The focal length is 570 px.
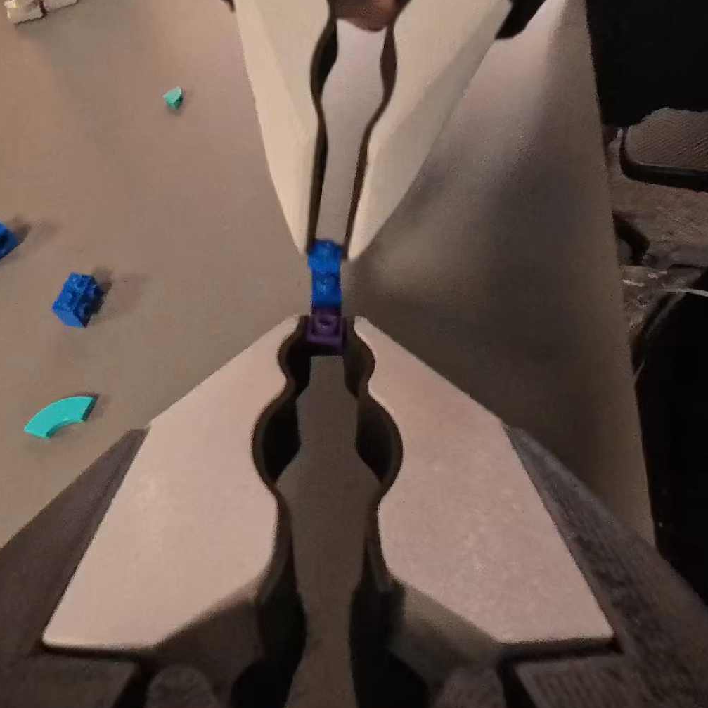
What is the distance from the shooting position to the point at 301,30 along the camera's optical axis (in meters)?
0.127

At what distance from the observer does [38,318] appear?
0.196 m

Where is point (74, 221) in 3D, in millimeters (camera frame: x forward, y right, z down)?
(219, -110, -51)

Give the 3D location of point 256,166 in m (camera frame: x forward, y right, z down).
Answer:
(0.231, -0.041, -0.075)

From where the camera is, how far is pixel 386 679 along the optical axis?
13.8 centimetres

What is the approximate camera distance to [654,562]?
7.4cm

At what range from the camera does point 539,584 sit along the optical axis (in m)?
0.070

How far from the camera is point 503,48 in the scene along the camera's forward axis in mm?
264

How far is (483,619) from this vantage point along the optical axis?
66mm

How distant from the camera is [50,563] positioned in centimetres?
7.0

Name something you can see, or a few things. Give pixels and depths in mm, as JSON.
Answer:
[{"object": "blue brick", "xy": [326, 274], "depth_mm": 149}, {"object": "small purple brick", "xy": [326, 331], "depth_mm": 131}, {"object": "grey table", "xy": [132, 157], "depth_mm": 236}]
